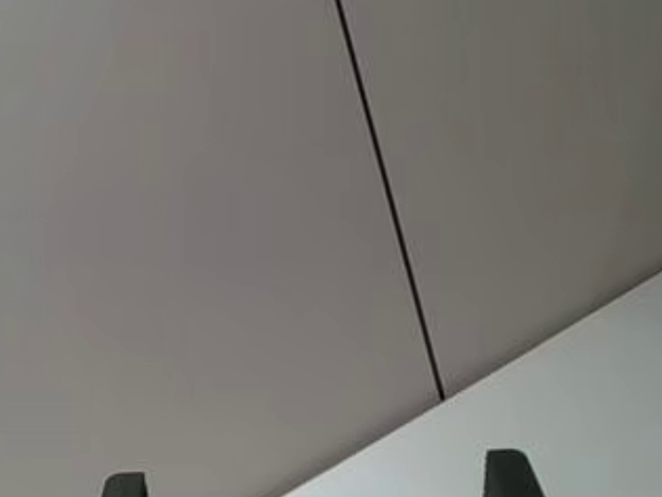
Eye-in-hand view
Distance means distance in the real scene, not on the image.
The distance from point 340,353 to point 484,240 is 141 mm.
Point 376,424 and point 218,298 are 160 mm apart.
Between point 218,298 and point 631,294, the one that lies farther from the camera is point 631,294.
